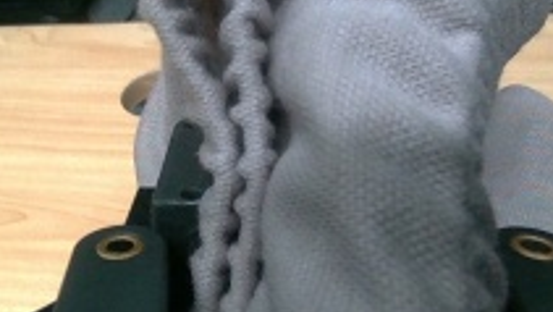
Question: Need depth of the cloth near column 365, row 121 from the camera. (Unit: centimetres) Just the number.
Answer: 5.7

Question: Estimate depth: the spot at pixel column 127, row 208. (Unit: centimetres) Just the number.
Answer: 27.0

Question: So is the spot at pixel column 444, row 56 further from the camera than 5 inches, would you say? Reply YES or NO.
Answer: NO.

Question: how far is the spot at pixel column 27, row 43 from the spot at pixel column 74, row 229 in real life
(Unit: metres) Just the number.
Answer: 0.199

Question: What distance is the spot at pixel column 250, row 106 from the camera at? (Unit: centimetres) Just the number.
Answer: 7.2

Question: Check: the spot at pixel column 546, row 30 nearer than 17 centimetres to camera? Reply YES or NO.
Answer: NO.

